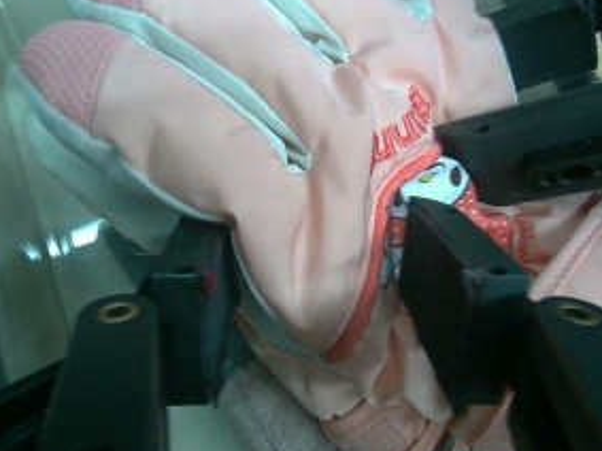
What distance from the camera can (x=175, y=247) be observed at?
0.263ft

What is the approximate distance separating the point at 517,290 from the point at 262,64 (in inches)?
2.45

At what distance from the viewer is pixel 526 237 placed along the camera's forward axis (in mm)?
110

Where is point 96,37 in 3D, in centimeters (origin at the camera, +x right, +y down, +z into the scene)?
(-3.9, -3.6, 8.6)

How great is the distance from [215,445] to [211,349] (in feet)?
0.34

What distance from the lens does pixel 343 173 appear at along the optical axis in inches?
3.74

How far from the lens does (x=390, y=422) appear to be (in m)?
0.11

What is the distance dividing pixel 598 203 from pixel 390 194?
2.22 inches

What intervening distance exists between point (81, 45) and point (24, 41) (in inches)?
4.98

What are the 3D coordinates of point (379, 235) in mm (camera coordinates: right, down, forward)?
(16, 2, 98)

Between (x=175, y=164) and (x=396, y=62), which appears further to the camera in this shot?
(x=396, y=62)

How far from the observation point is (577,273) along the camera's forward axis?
102 mm

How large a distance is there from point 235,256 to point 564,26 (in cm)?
11.3

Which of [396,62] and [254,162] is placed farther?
[396,62]

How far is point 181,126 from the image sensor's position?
3.38 inches

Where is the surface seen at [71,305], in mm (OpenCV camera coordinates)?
(-82, 29, 161)

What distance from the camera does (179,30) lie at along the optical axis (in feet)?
0.29

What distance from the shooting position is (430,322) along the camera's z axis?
8.5 cm

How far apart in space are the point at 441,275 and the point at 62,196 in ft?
0.49

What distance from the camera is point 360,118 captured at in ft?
0.32

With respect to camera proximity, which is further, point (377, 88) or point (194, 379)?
point (377, 88)
